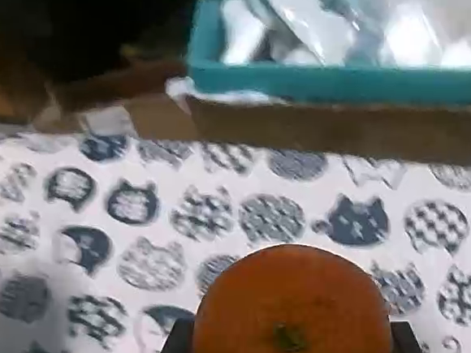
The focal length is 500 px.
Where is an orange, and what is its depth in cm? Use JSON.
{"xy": [291, 328], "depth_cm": 9.1}
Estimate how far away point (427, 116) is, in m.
0.48
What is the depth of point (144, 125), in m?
0.72
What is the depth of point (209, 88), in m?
0.47
